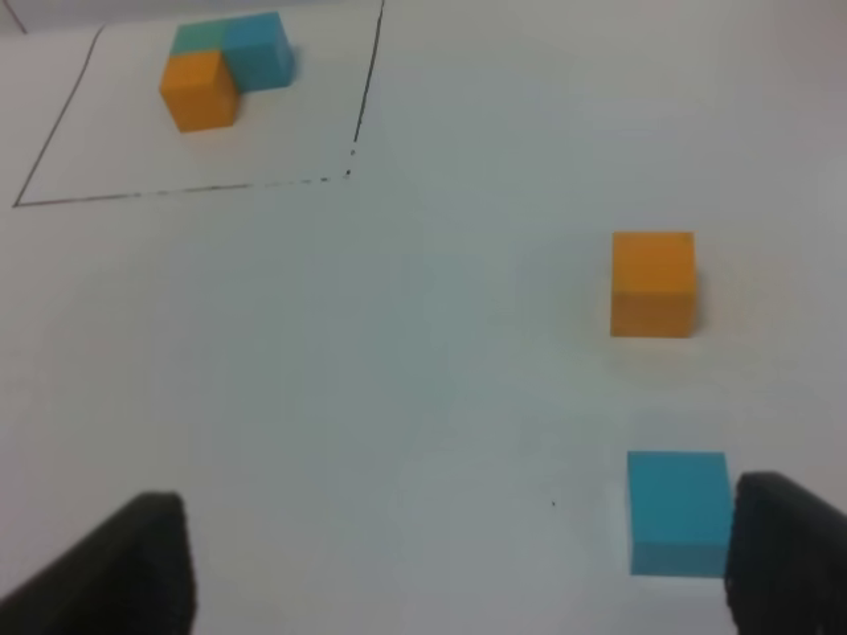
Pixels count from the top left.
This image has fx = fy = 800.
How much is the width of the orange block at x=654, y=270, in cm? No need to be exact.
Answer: 4 centimetres
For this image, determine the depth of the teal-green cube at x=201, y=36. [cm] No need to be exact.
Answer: 54 centimetres
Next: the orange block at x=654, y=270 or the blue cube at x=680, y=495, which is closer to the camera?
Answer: the blue cube
